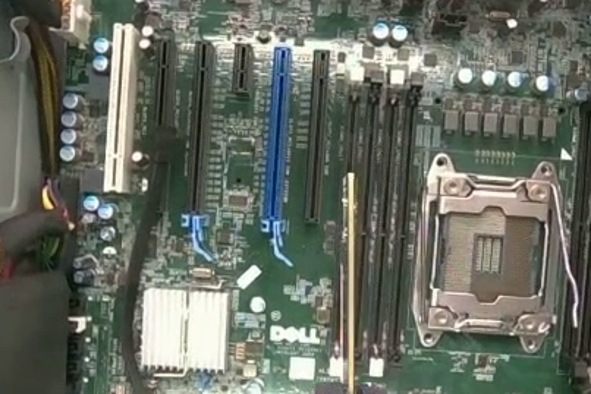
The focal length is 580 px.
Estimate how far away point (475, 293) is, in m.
0.310
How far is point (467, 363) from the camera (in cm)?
31.5
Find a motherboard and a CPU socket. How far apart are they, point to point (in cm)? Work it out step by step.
Motherboard: at (377, 107), depth ≈ 30.7 cm
CPU socket: at (489, 254), depth ≈ 31.1 cm
Difference in the image plane ≈ 9.9 cm
Depth difference = 31.1 - 30.7 = 0.4 cm
Total distance = √(difference in the image plane² + depth difference²) = √(9.9² + 0.4²) = 9.9 cm
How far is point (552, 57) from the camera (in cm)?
31.0
